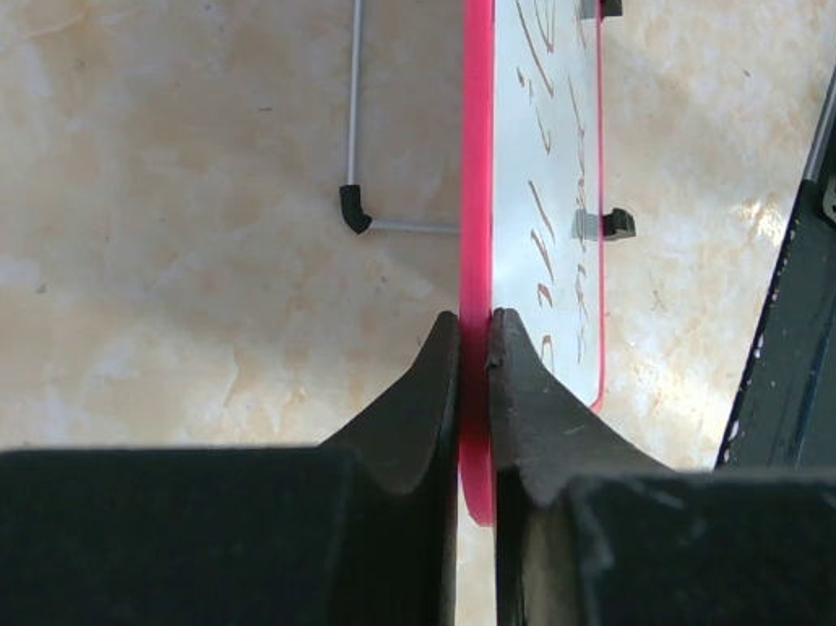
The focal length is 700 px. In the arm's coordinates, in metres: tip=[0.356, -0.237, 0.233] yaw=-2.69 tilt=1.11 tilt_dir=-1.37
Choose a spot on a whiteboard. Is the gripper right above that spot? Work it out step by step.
Whiteboard: at (479, 91)
Going straight down, the gripper lands at: (280, 349)
Offset right in the image ≈ -0.006 m (measured parallel to the ground, though from here the point appears right of the landing spot)
Offset up in the image ≈ 0.048 m
Image right, in the arm's axes = (cos(yaw), sin(yaw)) = (cos(-2.69), sin(-2.69)) = (-0.900, -0.436)
Image up, in the arm's axes = (-sin(yaw), cos(yaw)) = (0.436, -0.900)
Move = offset right * image right + offset up * image up = -0.006 * (-0.900, -0.436) + 0.048 * (0.436, -0.900) = (0.026, -0.041) m
Goal = tip + move = (0.356, -0.237) + (0.026, -0.041) = (0.382, -0.278) m
Length of the move = sqrt(0.026^2 + (-0.041)^2) = 0.049 m
Lined up (within 0.02 m)? 0.049 >= 0.02, so no
